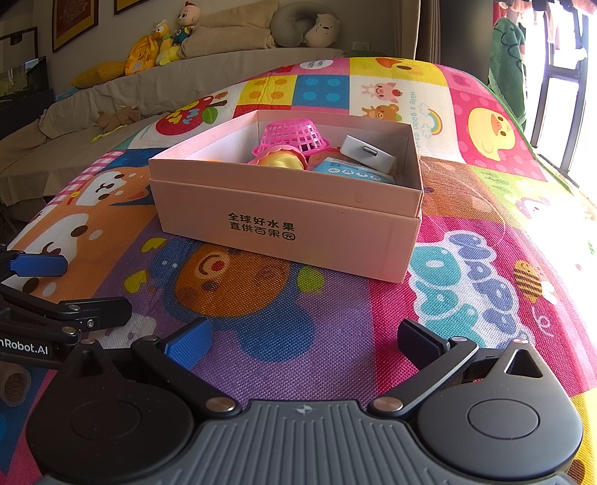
### please estimate depth for the spot at (238,164)
Use centimetres.
17.0cm

### What is the distance between the spot at (249,59) and the spot at (179,378), measured point to point in centimetres?
131.5cm

### For this image, determine the depth of the spot at (249,59). Use centimetres.
105.2cm

### Along the viewing direction, how far away is the spot at (287,365) in centimetres?
13.6cm

### what's the gap in depth from the spot at (179,378) to the spot at (211,61)
Use centimetres.
101.8cm

